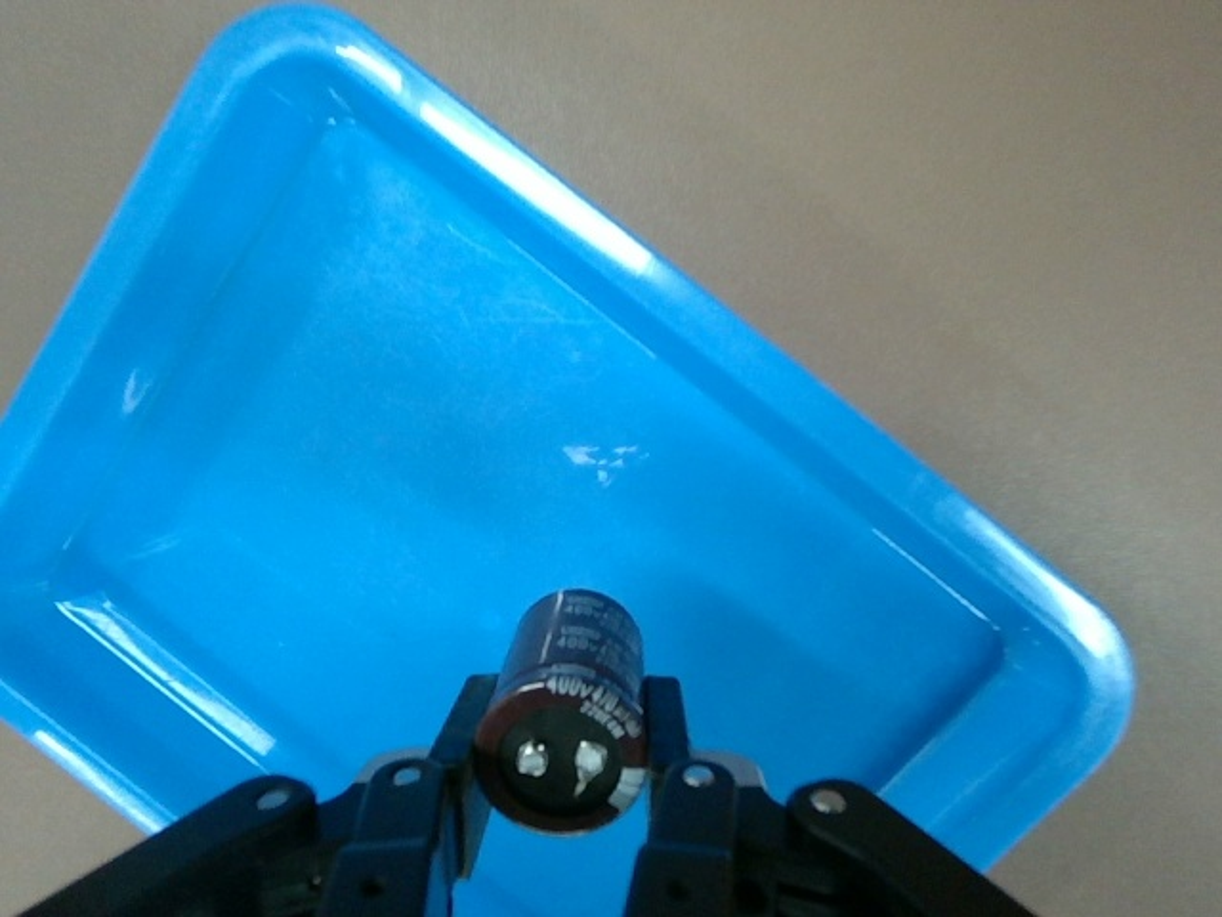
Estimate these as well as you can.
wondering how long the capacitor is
4.8 centimetres.
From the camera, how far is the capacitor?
12.5 centimetres.
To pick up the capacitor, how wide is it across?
2.6 centimetres.
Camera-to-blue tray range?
25.5 centimetres.
